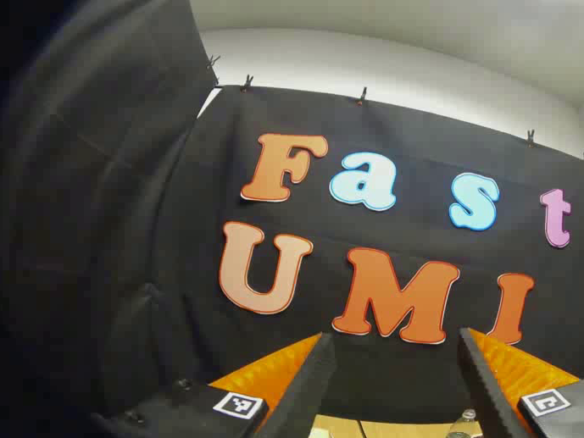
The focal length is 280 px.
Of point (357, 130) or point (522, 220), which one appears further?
point (357, 130)

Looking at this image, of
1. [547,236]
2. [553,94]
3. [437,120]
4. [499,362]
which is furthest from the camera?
[553,94]

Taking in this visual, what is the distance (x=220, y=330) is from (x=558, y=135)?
135.27 inches

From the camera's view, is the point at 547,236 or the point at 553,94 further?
the point at 553,94

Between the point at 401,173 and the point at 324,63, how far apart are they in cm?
223.3

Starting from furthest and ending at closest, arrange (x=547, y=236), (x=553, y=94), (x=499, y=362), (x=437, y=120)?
1. (x=553, y=94)
2. (x=437, y=120)
3. (x=547, y=236)
4. (x=499, y=362)

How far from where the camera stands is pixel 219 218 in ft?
3.055

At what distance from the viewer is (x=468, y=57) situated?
6.696ft

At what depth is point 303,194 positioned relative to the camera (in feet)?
3.039

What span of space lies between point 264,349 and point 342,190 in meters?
0.654

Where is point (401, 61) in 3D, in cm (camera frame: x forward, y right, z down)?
(222.4, 99.5, -192.4)

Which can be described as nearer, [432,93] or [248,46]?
[432,93]

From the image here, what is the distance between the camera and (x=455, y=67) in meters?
2.082

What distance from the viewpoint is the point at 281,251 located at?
82.5cm

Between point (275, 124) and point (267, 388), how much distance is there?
3.857ft

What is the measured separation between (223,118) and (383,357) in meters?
1.248

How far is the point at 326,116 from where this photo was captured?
3.720 ft

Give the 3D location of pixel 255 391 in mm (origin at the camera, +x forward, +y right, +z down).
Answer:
(96, -25, 84)

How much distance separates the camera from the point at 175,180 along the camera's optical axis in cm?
97.4

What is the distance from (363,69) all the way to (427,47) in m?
0.948

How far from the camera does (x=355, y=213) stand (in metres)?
0.857

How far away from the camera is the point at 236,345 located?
0.772 m

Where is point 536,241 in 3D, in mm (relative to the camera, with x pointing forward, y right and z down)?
(674, 869, 110)
